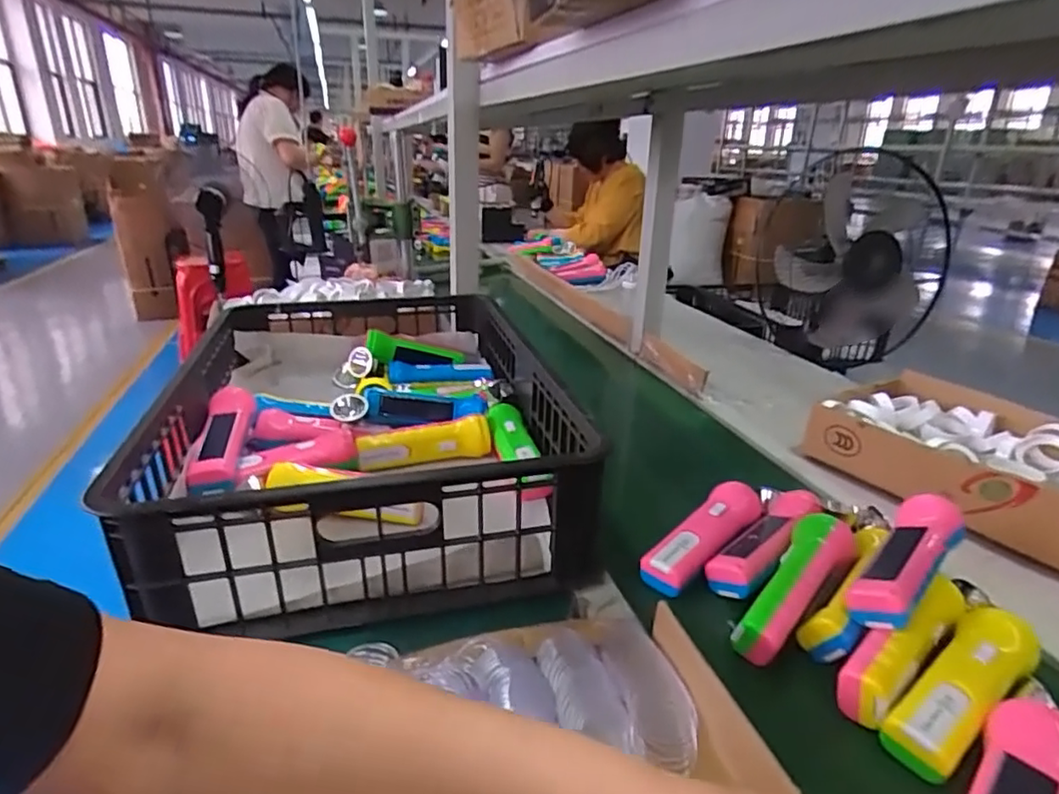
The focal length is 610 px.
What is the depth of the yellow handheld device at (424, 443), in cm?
73.5
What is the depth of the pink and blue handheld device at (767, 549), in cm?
59.5
